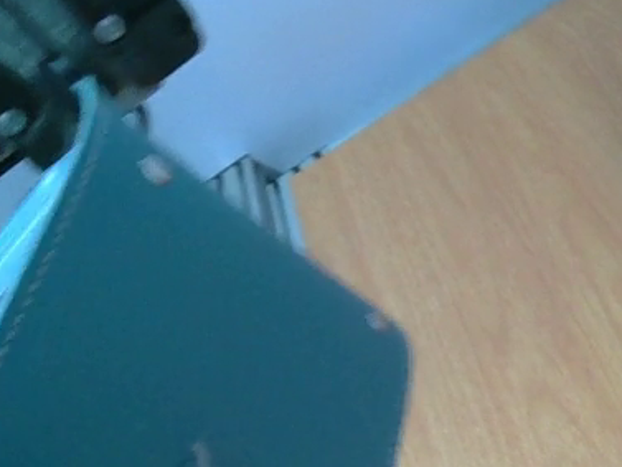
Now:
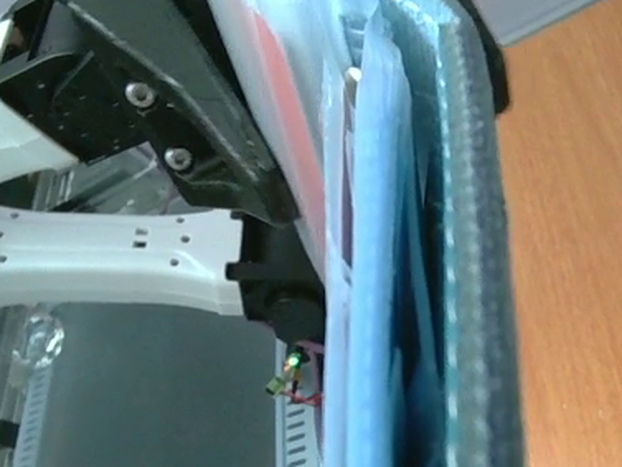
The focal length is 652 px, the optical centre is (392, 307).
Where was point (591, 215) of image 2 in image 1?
[450, 257]
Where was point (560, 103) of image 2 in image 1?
[414, 167]
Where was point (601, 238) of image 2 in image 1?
[460, 276]
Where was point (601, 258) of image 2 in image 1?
[462, 293]
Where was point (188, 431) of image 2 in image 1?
out of view
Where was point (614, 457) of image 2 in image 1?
out of view
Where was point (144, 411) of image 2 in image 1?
out of view
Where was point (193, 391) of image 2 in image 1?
out of view
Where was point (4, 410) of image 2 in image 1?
out of view
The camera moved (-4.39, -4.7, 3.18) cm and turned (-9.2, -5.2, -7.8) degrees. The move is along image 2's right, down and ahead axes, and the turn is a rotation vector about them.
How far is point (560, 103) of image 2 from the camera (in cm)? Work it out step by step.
Match in image 1: (414, 167)
Lens distortion: small
Corrected for the turn = (414, 167) rotated by (9.2, 5.2, 7.8) degrees = (503, 60)
Disparity in x = 503 − 560 = -57 px
Pixels from centre = 503 − 392 = 111 px
Depth = (focal length × move right − pixels from centre × move ahead) ÷ disparity = (652 × (-4.39) − 111 × 3.18) ÷ (-57) = (-2862.28 − 352.98) ÷ (-57) = -3215.26 ÷ (-57) = 56.4 cm
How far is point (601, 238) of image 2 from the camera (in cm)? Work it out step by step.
Match in image 1: (460, 276)
Lens distortion: small
Corrected for the turn = (460, 276) rotated by (9.2, 5.2, 7.8) degrees = (533, 182)
Disparity in x = 533 − 601 = -68 px
Pixels from centre = 533 − 392 = 141 px
Depth = (focal length × move right − pixels from centre × move ahead) ÷ disparity = (652 × (-4.39) − 141 × 3.18) ÷ (-68) = (-2862.28 − 448.38) ÷ (-68) = -3310.66 ÷ (-68) = 48.7 cm
